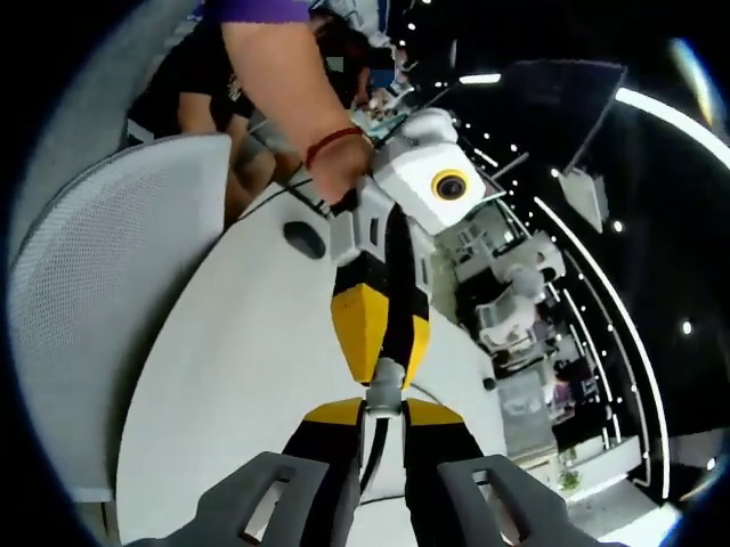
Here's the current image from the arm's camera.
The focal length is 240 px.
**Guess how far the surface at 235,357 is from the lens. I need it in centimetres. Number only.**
25.7

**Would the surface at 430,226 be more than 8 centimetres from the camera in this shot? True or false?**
True

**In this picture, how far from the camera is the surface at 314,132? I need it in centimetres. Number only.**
19.4

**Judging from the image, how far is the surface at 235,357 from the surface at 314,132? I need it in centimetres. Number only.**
27.3

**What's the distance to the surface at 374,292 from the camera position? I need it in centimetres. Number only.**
12.7

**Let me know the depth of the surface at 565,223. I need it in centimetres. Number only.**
353.2

